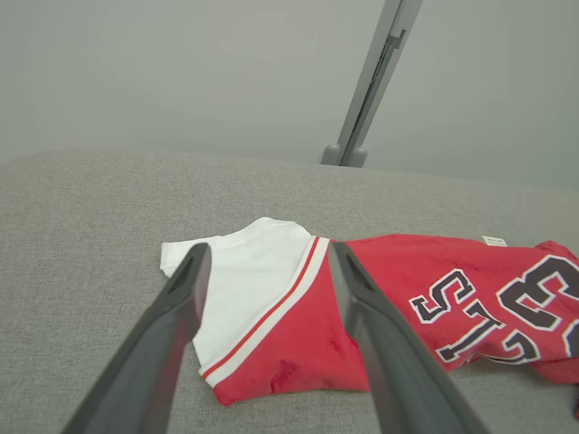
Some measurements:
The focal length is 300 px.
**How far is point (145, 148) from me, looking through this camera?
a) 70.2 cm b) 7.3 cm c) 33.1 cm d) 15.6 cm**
a) 70.2 cm

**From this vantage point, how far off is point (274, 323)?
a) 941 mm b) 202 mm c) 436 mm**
b) 202 mm

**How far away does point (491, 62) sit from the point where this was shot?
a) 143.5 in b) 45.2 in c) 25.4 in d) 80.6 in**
c) 25.4 in

